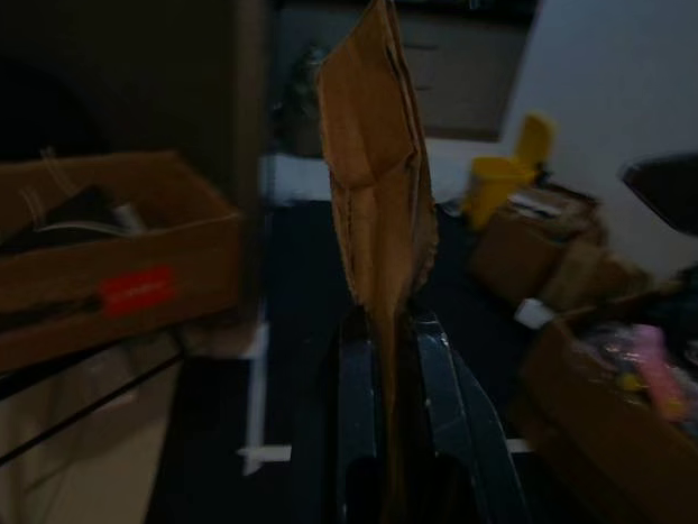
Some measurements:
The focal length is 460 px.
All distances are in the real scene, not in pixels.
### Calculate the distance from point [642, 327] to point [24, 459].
Straight line: 1227 mm.

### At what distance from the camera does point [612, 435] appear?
About 848 mm from the camera.

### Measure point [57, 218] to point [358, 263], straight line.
Somewhere around 678 mm.

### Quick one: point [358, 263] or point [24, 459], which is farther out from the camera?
Point [24, 459] is deeper.

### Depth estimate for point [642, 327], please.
906 mm.

